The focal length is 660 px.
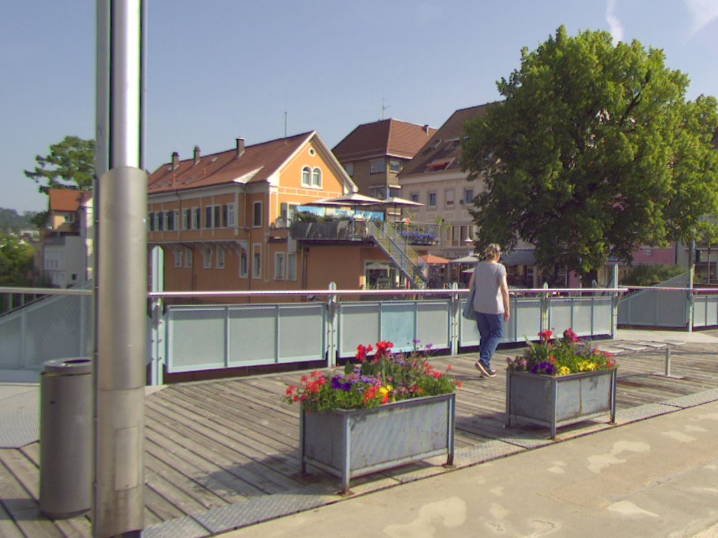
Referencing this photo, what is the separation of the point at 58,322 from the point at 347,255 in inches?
1414

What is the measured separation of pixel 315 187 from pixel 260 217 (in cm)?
505

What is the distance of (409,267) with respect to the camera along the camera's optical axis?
128 feet

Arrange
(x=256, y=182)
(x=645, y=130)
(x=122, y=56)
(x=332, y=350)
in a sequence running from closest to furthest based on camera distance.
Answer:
1. (x=122, y=56)
2. (x=332, y=350)
3. (x=645, y=130)
4. (x=256, y=182)

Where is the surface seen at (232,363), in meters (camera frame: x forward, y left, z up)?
(8.13, 1.47, -1.07)

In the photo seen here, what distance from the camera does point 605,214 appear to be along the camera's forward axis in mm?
28556

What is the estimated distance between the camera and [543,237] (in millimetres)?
28595

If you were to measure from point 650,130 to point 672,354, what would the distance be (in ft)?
64.8

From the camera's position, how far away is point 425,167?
63.0 metres

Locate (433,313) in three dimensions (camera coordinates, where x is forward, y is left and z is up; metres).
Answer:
(10.03, -1.14, -0.65)

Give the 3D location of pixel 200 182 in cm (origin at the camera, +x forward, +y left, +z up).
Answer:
(5800, 1305, 700)

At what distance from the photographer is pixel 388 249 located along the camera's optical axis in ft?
144

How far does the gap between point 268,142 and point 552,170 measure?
34.5 m

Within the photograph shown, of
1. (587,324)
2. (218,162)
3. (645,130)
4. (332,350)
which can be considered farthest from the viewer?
(218,162)

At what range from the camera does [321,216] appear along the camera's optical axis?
48.4m

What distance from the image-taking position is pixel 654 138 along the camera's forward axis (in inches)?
1068

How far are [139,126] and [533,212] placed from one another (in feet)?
104

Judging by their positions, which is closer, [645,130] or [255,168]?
[645,130]

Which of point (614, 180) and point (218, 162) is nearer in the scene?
point (614, 180)

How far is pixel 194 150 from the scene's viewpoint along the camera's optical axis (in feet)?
220

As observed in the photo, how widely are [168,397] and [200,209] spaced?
18181mm

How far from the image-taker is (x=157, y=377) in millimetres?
7639
